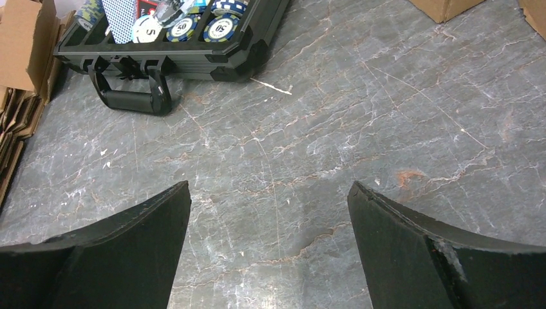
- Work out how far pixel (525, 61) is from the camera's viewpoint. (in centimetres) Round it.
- 21 centimetres
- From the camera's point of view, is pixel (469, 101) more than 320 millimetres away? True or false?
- False
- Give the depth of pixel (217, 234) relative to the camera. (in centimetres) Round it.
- 25 centimetres
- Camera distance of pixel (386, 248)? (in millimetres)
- 100 millimetres
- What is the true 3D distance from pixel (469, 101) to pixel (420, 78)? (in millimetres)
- 42 millimetres
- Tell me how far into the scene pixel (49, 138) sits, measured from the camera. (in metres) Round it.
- 0.42 metres
